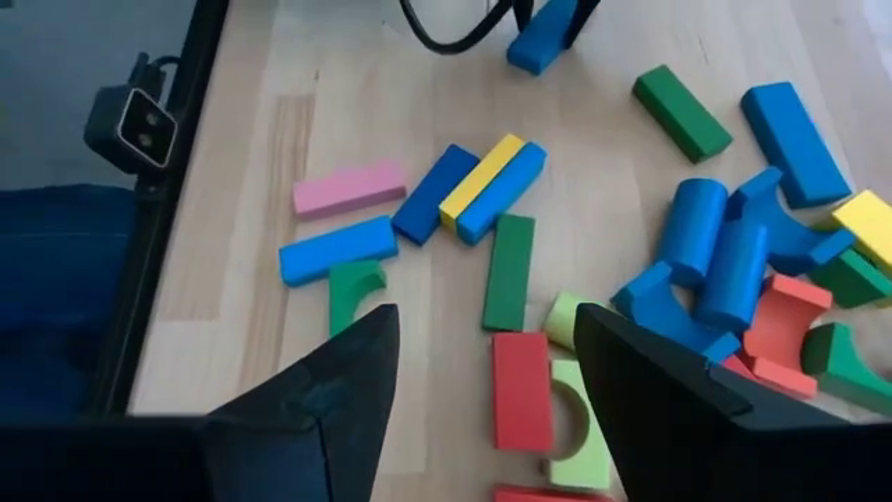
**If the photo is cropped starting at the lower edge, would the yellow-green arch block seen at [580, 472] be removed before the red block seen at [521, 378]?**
yes

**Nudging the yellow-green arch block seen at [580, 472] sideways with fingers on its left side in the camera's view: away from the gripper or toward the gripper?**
away from the gripper

